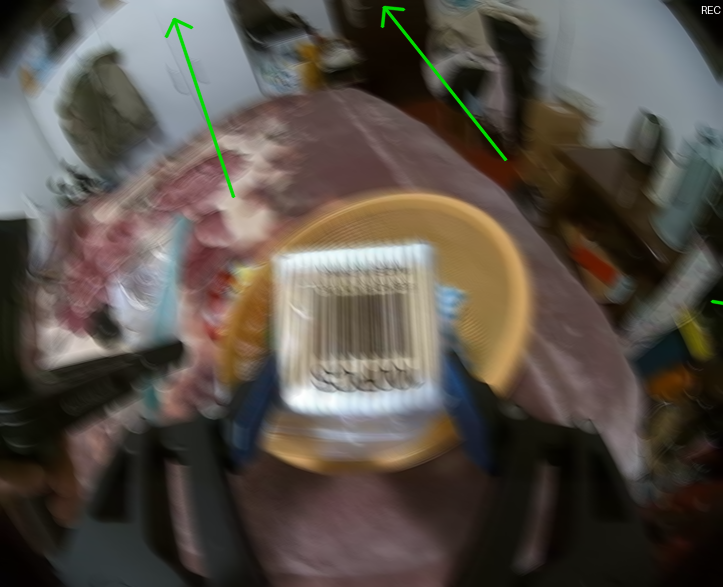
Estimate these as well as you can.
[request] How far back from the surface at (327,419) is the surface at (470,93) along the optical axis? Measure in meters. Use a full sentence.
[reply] The front-to-back separation from the surface at (327,419) back to the surface at (470,93) is 0.987m.
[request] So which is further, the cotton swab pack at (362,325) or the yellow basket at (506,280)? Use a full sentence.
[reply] Ranking the cotton swab pack at (362,325) and the yellow basket at (506,280) by depth, the farther comes out as the yellow basket.
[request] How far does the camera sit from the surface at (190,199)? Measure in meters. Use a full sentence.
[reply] The surface at (190,199) lies at roughly 0.675m from the camera.
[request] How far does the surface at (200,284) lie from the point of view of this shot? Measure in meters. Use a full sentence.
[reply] Measured from the camera, the surface at (200,284) is 0.426m away.
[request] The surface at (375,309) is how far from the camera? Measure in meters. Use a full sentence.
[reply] The depth at the surface at (375,309) is 0.104m.
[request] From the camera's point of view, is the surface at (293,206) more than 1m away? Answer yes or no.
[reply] no
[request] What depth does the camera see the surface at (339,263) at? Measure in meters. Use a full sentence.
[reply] The range from the camera to the surface at (339,263) is 0.113m.
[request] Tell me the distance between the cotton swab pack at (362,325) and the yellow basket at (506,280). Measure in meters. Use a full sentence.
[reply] The segment joining the cotton swab pack at (362,325) and the yellow basket at (506,280) has a length of 0.145m.
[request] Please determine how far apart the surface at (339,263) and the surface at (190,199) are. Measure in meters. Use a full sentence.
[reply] In the real scene, the surface at (339,263) and the surface at (190,199) are separated by 0.778m, point to point.
